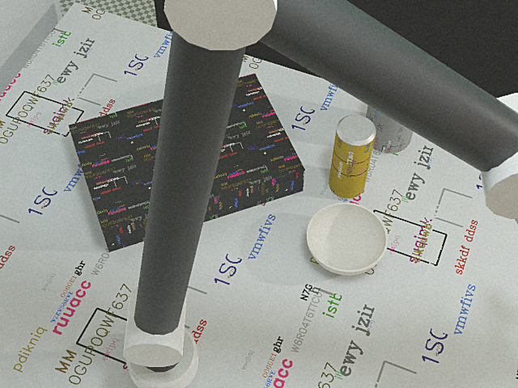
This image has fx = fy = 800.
### Nearer to camera: the can seen at x=351, y=156, or the spot at pixel x=379, y=69?
[a] the can seen at x=351, y=156
[b] the spot at pixel x=379, y=69
b

### how far away is the spot at pixel x=319, y=210 from the camera in this shot
[a] 2177 millimeters
[b] 4266 millimeters
[c] 567 millimeters
[d] 1111 millimeters
d

### how far the box seen at x=131, y=152 from the spot at pixel x=319, y=210
[a] 168 millimeters
[b] 279 millimeters
b

### Estimate, in the real 3D scene, the distance from the can seen at x=351, y=156 to the bowl seen at x=346, y=238.
[a] 62 millimeters
[b] 240 millimeters
[c] 32 millimeters
[d] 122 millimeters
d

### 2000 millimeters: is the spot at pixel x=408, y=328 farther than that from the camera?
[a] Yes
[b] No
b

### How far apart are the spot at pixel x=379, y=69 and the spot at pixel x=294, y=184 in real space, point to point?
[a] 1364 millimeters
[b] 2013 millimeters
[c] 626 millimeters
[d] 924 millimeters
c

